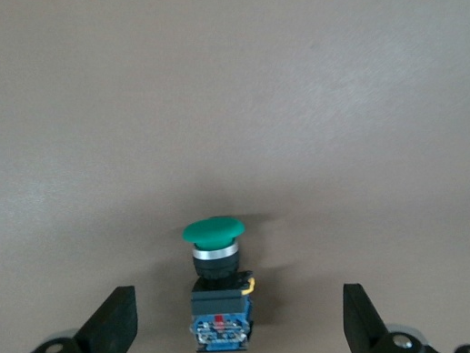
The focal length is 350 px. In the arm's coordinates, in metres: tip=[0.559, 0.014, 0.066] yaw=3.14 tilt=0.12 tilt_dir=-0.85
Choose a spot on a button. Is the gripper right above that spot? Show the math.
Button: pixel (218, 288)
Spot straight below the gripper: (254, 250)
Gap right in the image ~ -0.020 m
Gap up in the image ~ -0.017 m
Image right, in the arm's axes = (cos(yaw), sin(yaw)) = (cos(3.14), sin(3.14)) = (-1.000, 0.002)
Image up, in the arm's axes = (-sin(yaw), cos(yaw)) = (-0.002, -1.000)
Move = gap right * image right + gap up * image up = -0.020 * (-1.000, 0.002) + (-0.017) * (-0.002, -1.000) = (0.020, 0.017) m
Goal = tip + move = (0.559, 0.014) + (0.020, 0.017) = (0.579, 0.031) m
Length of the move = sqrt(0.020**2 + 0.017**2) = 0.026 m
Lined up (within 0.02 m)? 0.026 >= 0.02, so no
